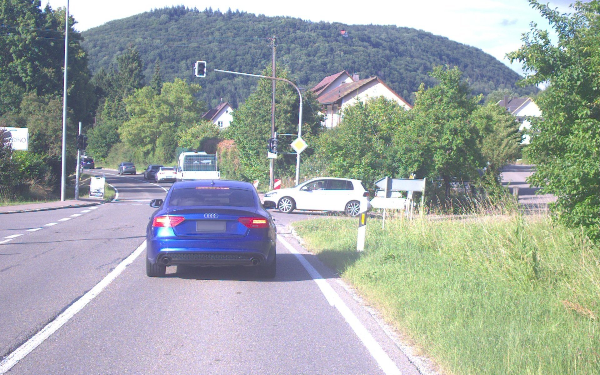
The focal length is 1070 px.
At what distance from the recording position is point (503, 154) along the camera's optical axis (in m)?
53.8

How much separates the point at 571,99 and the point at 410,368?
7.81 meters

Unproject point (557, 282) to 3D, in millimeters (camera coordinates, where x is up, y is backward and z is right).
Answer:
(-1124, -12218, 2963)

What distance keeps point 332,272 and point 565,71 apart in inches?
177

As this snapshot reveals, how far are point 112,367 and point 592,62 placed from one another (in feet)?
29.4

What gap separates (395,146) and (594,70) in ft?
103

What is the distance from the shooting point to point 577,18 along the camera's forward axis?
1502cm

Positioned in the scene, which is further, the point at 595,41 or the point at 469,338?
the point at 595,41

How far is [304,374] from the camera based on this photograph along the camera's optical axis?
318 inches

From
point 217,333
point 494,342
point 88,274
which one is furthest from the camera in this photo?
point 88,274

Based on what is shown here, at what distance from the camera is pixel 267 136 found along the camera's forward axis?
71.4m

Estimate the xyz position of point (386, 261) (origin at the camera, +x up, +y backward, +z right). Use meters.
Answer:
(-1.13, -15.60, 1.29)

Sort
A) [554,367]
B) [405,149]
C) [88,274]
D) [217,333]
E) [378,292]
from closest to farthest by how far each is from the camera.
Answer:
[554,367] → [217,333] → [378,292] → [88,274] → [405,149]

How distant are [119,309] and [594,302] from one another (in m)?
4.98

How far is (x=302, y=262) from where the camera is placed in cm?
1782

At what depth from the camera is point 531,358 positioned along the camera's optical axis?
7.63 meters

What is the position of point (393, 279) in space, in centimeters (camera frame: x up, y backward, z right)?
(-121, -1365, 122)

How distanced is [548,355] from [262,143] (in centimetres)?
6693

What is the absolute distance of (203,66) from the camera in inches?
1929

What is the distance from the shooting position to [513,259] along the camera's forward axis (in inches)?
602

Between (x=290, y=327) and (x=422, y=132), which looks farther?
(x=422, y=132)

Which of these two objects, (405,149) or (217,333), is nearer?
(217,333)

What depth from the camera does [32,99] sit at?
242 feet
